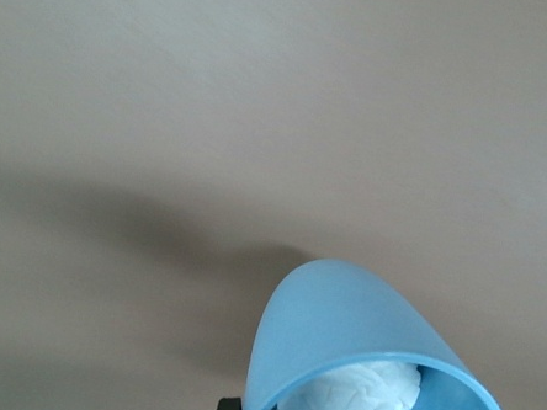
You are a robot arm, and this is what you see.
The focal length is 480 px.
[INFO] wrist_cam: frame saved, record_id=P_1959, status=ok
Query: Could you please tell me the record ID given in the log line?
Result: P_1959
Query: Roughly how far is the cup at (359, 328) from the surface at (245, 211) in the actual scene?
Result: 15.9 centimetres
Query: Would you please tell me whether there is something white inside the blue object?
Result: Yes, there is.
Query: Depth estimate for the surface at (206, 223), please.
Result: 29.1 centimetres
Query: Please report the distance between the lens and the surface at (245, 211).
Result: 29.4 centimetres
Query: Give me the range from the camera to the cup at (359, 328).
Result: 14.5 centimetres
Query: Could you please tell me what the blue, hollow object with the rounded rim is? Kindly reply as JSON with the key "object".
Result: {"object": "cup"}
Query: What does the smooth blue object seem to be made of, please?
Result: It seems to be made of plastic.
